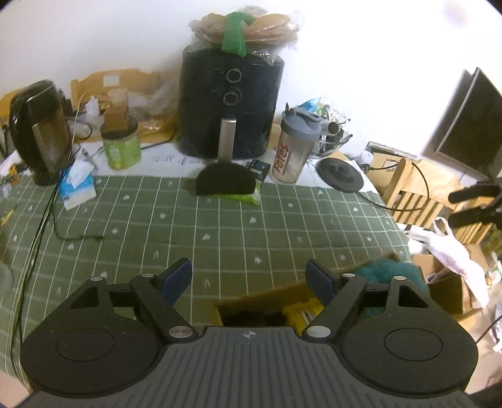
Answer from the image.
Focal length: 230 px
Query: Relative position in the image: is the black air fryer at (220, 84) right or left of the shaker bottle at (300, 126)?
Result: left
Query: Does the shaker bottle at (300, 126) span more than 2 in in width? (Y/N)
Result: Y
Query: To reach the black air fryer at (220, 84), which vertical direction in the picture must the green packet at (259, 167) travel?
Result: up
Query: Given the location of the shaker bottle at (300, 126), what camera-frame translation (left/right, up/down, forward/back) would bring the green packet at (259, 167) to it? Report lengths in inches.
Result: 3.2 right; 2.7 up; 4.5 back
